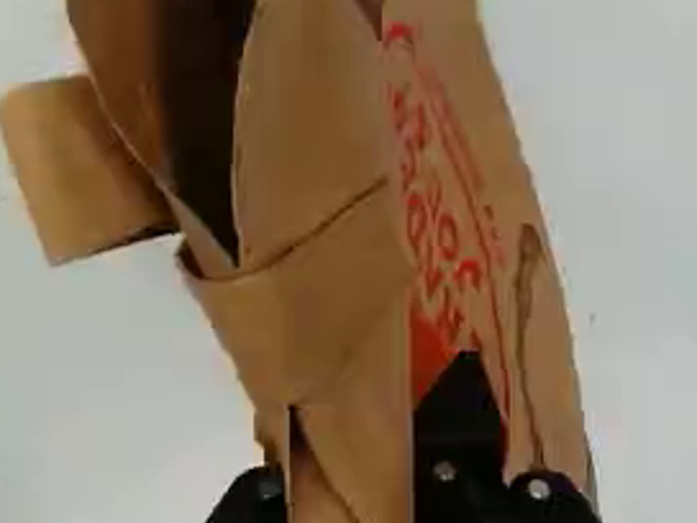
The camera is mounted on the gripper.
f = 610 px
Tell me the distance from the viewpoint to point (539,111). Measure in inches.
About 16.0 inches.
Distance of point (593,242) from the lens, in inches?
About 17.2 inches.
Which is nearer in depth, point (590,6) or point (47,506)?
Point (590,6).
Which is nearer in depth, point (98,519) or point (580,93)?
Point (580,93).
